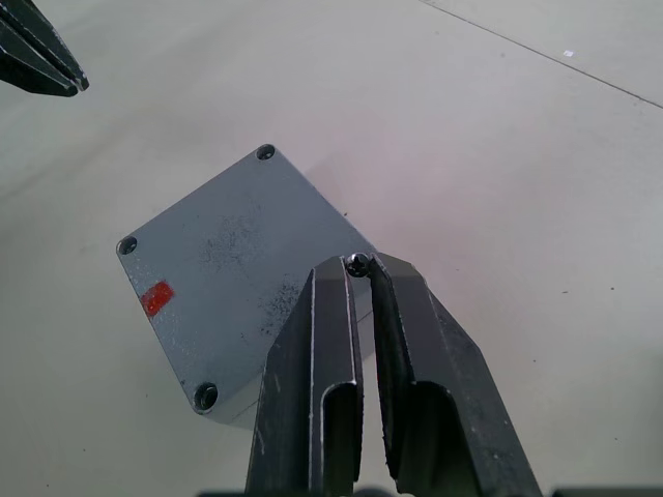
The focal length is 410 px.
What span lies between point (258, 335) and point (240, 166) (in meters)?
0.071

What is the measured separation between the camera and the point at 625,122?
0.205 m

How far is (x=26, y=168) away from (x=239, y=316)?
252mm

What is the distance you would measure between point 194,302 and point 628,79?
0.251m

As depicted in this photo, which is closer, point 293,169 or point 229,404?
point 229,404

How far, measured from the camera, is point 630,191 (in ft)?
0.606

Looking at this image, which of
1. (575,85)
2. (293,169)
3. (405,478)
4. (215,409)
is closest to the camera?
(405,478)

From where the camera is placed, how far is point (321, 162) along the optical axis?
0.744 feet

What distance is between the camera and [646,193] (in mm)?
183

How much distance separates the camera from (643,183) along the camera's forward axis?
0.185m

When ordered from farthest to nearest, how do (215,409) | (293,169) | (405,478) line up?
(293,169)
(215,409)
(405,478)

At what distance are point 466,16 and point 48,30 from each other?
250 millimetres

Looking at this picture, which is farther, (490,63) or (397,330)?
(490,63)

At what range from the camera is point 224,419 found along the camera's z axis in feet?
0.405

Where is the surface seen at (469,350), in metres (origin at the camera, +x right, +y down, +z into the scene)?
(0.023, 0.017, 0.067)

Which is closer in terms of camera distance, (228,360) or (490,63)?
(228,360)

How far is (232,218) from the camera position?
148 millimetres

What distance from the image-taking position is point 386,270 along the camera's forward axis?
0.275 ft

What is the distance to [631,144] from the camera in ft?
0.649

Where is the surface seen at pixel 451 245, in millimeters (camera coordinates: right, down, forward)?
(55, 1, 185)

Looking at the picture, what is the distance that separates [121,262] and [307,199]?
0.235ft

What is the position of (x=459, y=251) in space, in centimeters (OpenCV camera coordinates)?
(5.8, 0.3, 18.3)
